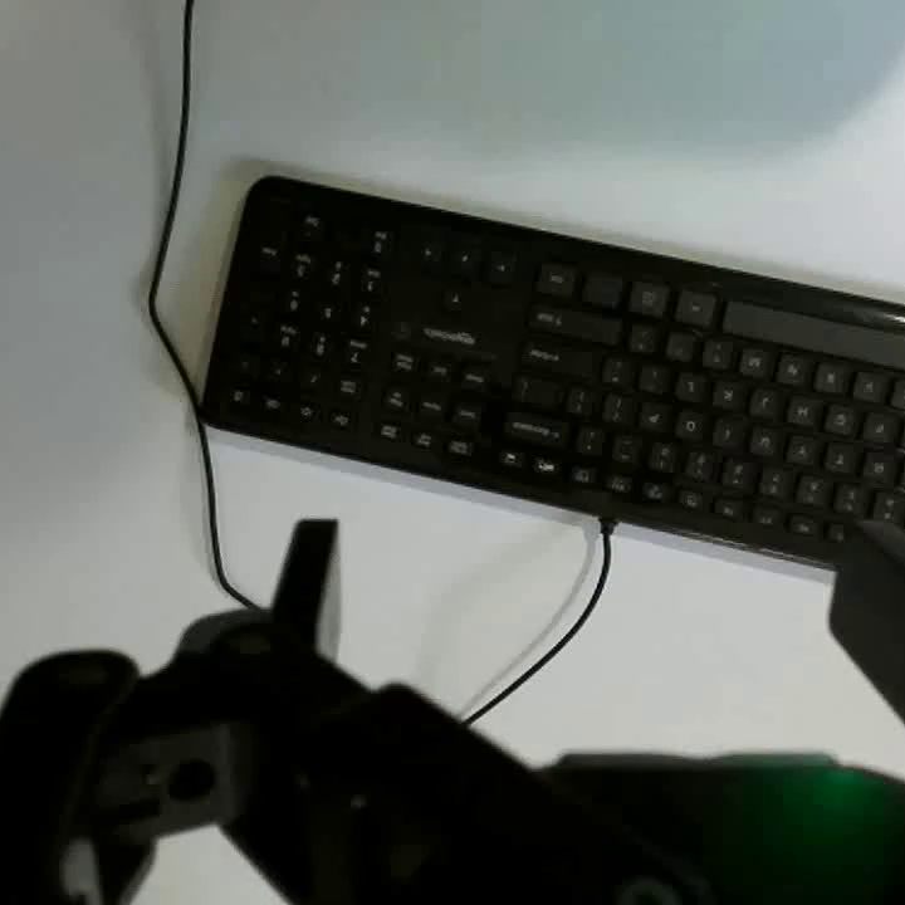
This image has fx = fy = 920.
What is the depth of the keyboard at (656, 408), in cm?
47.2
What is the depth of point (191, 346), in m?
0.514
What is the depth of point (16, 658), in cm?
55.1
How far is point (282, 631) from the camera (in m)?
0.118
